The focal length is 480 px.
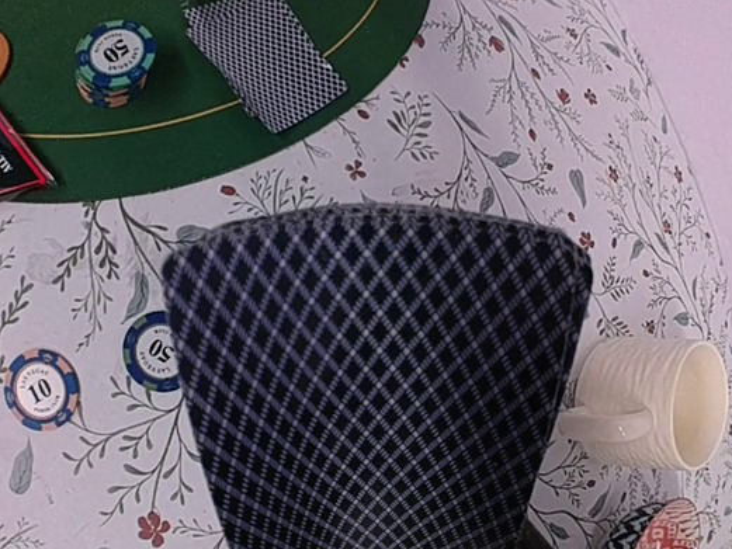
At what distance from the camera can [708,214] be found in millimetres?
440

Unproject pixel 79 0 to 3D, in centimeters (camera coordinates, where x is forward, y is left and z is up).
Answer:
(21.8, 17.2, 16.3)

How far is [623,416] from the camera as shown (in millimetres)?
247

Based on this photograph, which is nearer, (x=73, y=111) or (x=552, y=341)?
(x=552, y=341)

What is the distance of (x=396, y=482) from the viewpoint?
6.5cm

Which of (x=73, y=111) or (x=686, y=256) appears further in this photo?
(x=686, y=256)

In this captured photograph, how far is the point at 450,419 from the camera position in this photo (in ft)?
0.204

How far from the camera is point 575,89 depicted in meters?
0.370

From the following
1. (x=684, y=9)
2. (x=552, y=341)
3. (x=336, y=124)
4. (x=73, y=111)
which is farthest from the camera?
(x=684, y=9)

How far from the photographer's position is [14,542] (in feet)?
0.559

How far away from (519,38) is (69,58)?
1.088 feet

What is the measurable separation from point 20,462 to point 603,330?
0.393m

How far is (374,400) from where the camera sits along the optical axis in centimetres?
6.0

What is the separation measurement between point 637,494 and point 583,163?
288mm

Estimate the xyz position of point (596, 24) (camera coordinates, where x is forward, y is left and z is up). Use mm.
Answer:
(407, -233, 259)

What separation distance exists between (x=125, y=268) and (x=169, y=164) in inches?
2.29

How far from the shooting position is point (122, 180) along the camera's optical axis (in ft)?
0.725

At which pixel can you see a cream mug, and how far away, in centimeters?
[651, 403], 25.3 centimeters
